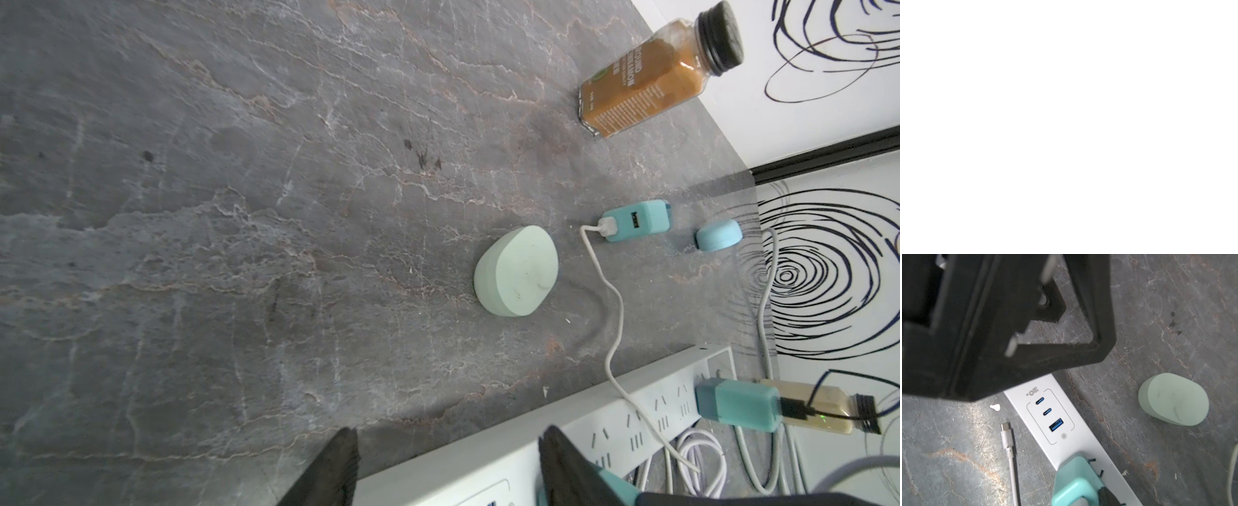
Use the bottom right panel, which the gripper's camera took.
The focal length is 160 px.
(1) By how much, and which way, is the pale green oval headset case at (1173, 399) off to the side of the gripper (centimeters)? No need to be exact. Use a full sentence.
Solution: The off-center distance of the pale green oval headset case at (1173, 399) from the gripper centerline is 12 cm to the right.
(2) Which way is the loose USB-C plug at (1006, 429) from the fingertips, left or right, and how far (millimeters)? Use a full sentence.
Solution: I need to move sideways to line up with the loose USB-C plug at (1006, 429), and the move is 58 mm to the left.
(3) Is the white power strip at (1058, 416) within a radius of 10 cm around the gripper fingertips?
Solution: Yes.
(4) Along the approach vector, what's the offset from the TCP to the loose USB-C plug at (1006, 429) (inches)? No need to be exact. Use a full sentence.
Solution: The fingertips would draw even with the loose USB-C plug at (1006, 429) after a forward move of 3 in.
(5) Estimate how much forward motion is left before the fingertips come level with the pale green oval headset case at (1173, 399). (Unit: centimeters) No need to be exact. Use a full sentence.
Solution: The remaining forward travel before the fingers are even with the pale green oval headset case at (1173, 399) is 10 cm.
